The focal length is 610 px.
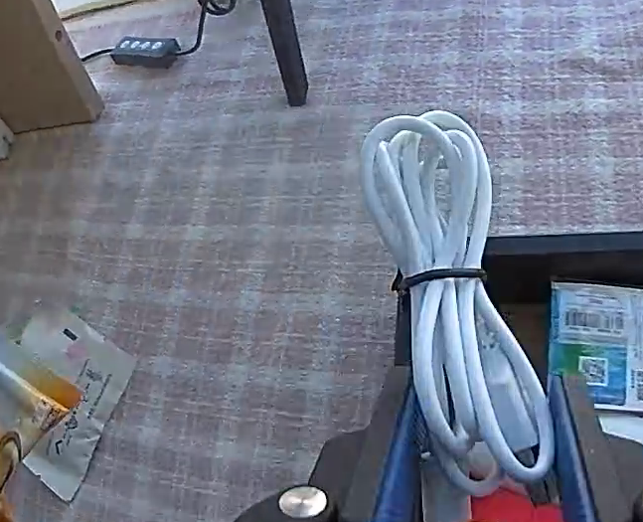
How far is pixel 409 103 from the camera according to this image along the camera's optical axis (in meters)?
0.346

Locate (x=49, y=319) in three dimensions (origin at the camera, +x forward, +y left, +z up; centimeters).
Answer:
(33.3, 16.2, -3.5)

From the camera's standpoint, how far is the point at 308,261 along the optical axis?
32.2 centimetres

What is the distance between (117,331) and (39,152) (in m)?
0.192

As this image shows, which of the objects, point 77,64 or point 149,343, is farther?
point 77,64

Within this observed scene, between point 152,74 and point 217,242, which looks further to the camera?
point 152,74

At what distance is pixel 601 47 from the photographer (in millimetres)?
317

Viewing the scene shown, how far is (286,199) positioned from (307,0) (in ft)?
0.554

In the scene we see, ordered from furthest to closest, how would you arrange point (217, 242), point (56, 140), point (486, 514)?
point (56, 140) → point (217, 242) → point (486, 514)

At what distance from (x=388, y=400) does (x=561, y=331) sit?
15.5cm

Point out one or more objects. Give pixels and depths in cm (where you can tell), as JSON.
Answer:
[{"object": "white cable", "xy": [428, 202]}, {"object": "blue-white packet", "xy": [631, 351], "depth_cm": 22.4}]

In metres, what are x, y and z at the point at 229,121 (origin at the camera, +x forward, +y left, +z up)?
(0.387, 0.062, 0.088)

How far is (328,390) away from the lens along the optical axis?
289 millimetres

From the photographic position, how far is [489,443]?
99mm

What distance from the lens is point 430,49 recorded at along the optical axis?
360mm

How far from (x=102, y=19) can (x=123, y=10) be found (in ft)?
0.074

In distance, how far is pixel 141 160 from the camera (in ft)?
1.311

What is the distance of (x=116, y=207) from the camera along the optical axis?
0.389 metres
